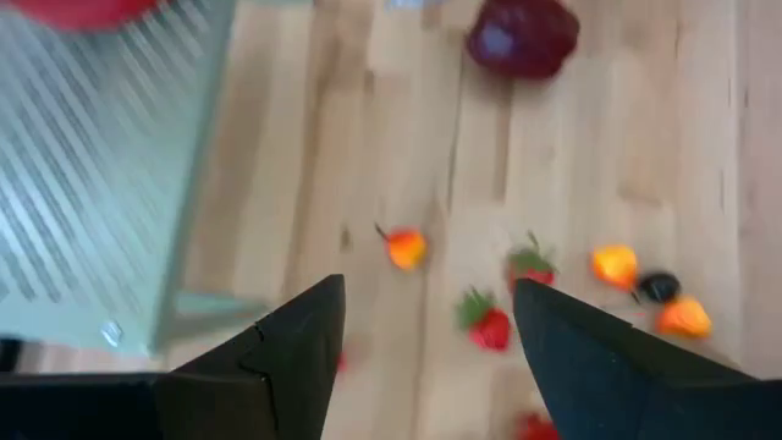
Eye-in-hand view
Would you mind estimating how wide the strawberry at column 484, row 322 is?
a: 32 millimetres
b: 15 millimetres
a: 32 millimetres
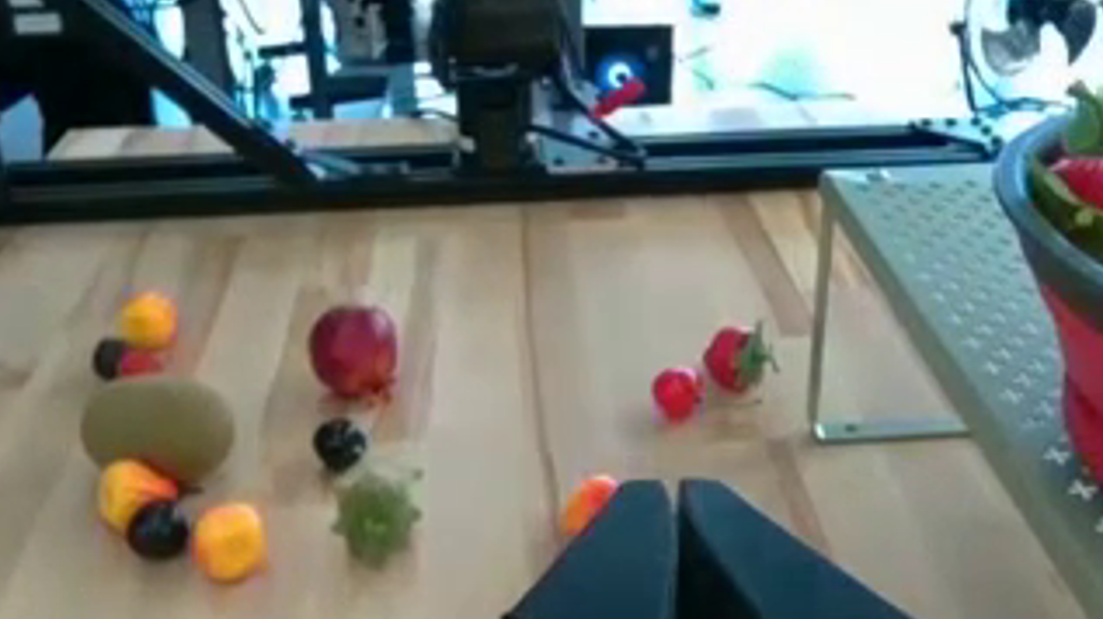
Would you mind estimating how wide the kiwi at column 158, row 419 is?
a: 39 millimetres
b: 64 millimetres
c: 24 millimetres
a: 39 millimetres
